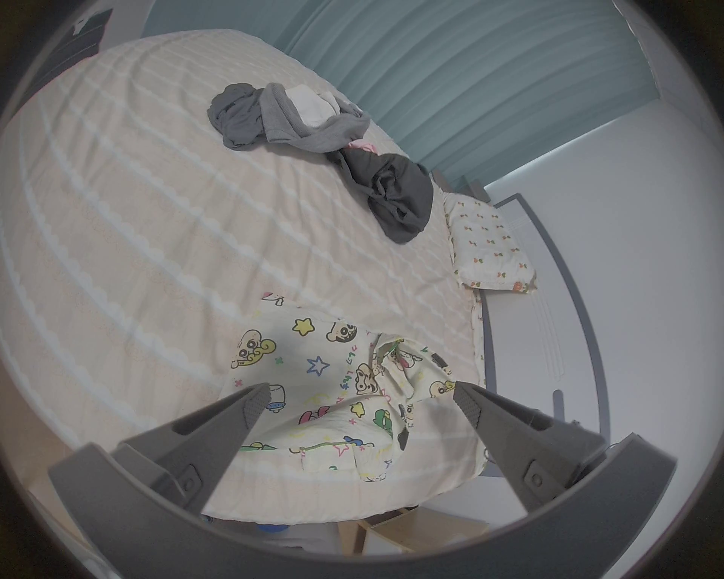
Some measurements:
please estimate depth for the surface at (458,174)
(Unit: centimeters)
132.8 centimeters.

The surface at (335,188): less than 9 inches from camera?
Nope.

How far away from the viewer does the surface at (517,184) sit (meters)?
1.046 meters.

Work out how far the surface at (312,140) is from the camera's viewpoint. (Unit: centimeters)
33.6 centimeters.

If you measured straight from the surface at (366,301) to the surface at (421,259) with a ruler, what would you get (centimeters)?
29.2 centimeters.

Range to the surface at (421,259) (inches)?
22.3 inches.

